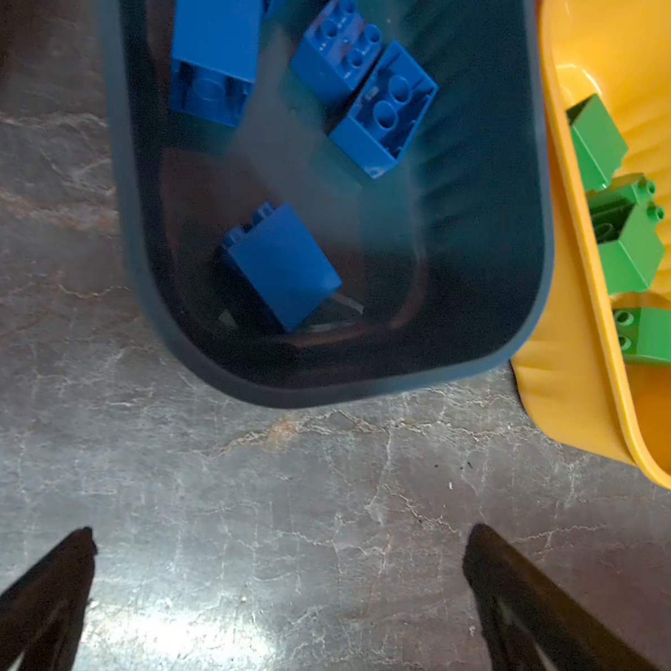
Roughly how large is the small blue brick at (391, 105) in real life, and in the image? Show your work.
Real span: about 5.4 cm
Endpoints: (355, 162), (418, 65)
Span in the image = sqrt((418 - 355)^2 + (162 - 65)^2) = 116 px
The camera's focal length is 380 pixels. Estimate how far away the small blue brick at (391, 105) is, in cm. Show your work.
Depth = focal length * real span / span in the image = 380 * 5.4 / 116 = 17.7 cm
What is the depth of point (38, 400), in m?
0.148
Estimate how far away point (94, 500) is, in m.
0.154
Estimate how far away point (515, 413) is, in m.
0.235
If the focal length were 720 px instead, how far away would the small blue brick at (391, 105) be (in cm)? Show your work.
Depth = focal length * real span / span in the image = 720 * 5.4 / 116 = 33.5 cm
